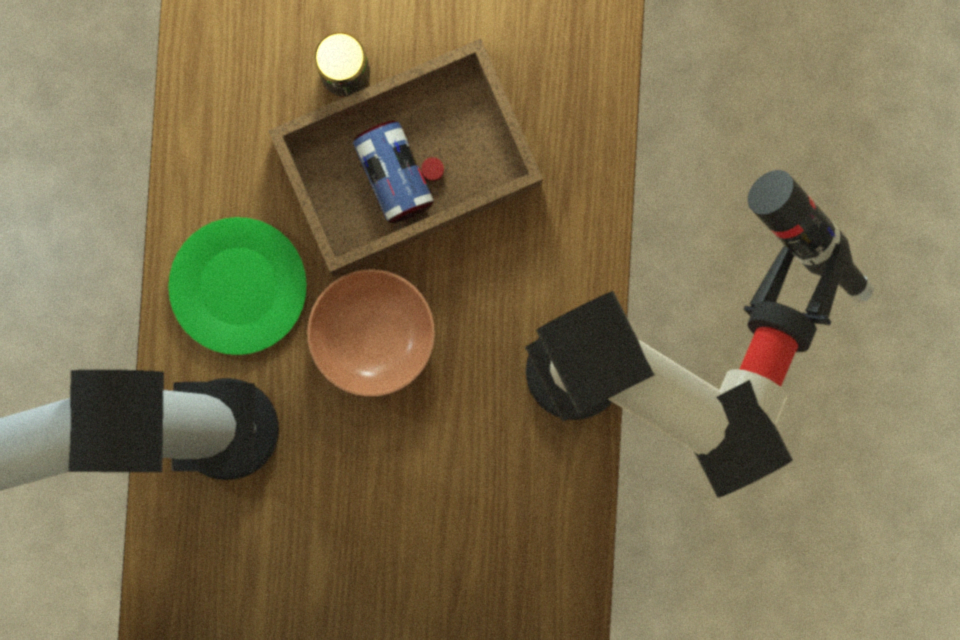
In this picture, how far from the camera is the bottle at <804, 229>? I need it in meters. A rough figure will do. Tell me briefly. Answer: Roughly 2.7 m from the viewpoint.
Is the can at <342, 64> less than 5 m out from the lens? Answer yes or no. Answer: yes
Which of these is closer to the viewer: pixel <937, 470> or the bowl at <370, 332>? Answer in a sentence. Answer: The bowl at <370, 332> is in front.
How far would I have to move to get from the bowl at <370, 332> to the can at <342, 64> in a straight line? I need it in meters. A rough figure will do. Tell me briefly. Answer: Somewhere around 0.4 m.
Given 2.4 m, is pixel <263, 418> nearer the camera than that? Answer yes or no. Answer: no
What distance is pixel <369, 233> from the camera at? I need it in meters. A rough figure will do. Tell me briefly. Answer: Estimated at 3.1 m.
